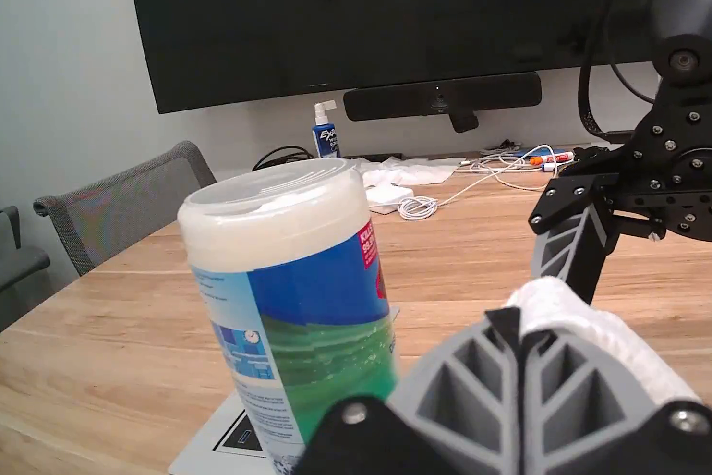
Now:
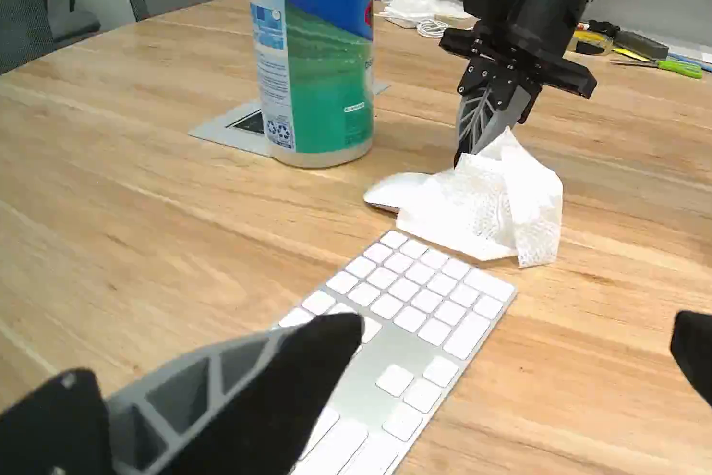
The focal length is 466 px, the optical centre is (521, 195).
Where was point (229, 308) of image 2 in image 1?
out of view
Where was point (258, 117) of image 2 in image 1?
[249, 424]
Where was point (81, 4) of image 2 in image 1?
[26, 239]
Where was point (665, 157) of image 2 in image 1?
out of view
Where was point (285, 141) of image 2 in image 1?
out of view
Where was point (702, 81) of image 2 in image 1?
out of view
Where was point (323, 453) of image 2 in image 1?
out of view
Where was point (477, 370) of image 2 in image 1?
out of view
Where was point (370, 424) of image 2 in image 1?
out of view
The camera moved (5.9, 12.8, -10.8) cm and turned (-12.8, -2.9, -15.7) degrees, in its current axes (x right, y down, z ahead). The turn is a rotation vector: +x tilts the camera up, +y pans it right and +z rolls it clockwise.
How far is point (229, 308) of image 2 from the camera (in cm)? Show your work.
In image 1: out of view, so can't triangulate
Depth by eye ~ 28.7 cm
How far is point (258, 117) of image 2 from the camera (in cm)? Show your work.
In image 1: (249, 424)
Lens distortion: too large to triangulate
Depth by eye ~ 51.6 cm
